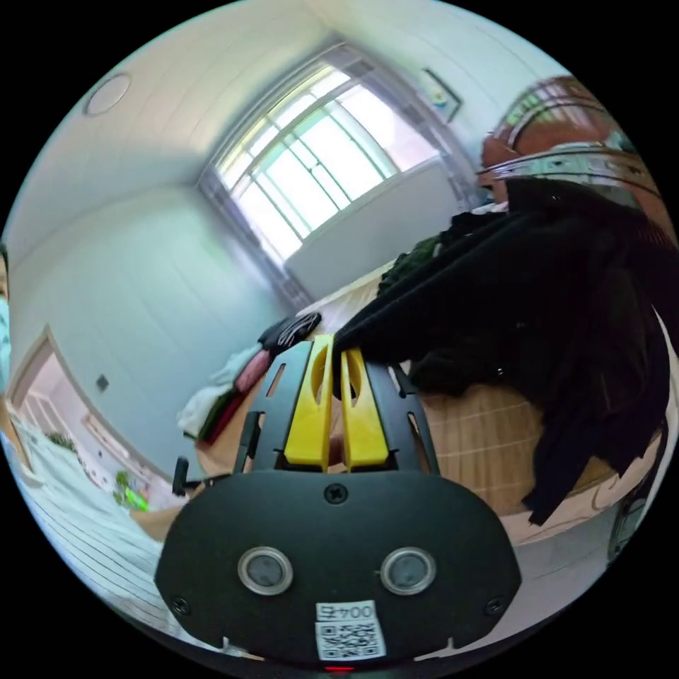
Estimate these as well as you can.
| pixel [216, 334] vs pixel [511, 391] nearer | pixel [511, 391] |
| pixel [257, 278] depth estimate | 9.7 feet |
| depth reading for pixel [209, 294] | 7.3 feet |
